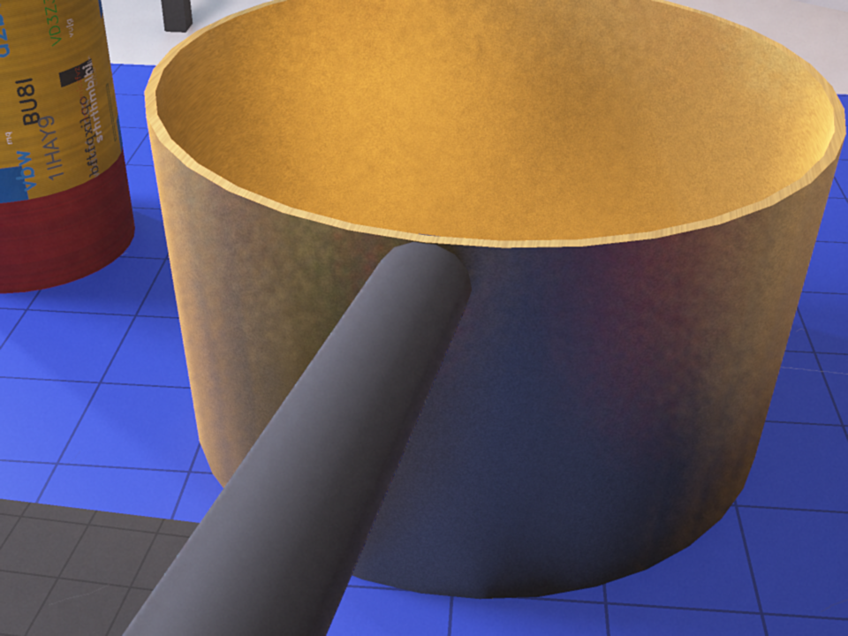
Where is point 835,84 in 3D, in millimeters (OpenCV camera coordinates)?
(1091, -620, 2886)

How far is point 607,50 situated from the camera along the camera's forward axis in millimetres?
402

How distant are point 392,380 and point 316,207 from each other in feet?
0.829

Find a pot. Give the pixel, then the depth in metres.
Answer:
(554, 343), 0.254 metres

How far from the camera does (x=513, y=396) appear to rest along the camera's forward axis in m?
0.262

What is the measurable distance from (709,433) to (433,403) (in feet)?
0.267

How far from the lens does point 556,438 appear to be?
0.271m

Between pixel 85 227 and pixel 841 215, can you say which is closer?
pixel 85 227

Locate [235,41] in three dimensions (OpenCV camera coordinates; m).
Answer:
(-0.063, -0.093, 0.365)

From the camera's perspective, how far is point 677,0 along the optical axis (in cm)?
346.3

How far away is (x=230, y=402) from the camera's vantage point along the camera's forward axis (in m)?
0.306

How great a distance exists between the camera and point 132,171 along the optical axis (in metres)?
0.523

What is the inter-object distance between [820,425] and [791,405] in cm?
1.3

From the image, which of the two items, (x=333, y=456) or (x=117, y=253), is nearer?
(x=333, y=456)

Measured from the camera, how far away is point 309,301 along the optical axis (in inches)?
10.25

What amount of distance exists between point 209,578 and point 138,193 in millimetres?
402

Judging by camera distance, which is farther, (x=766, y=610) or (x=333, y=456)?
(x=766, y=610)

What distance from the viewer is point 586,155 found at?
0.426 metres
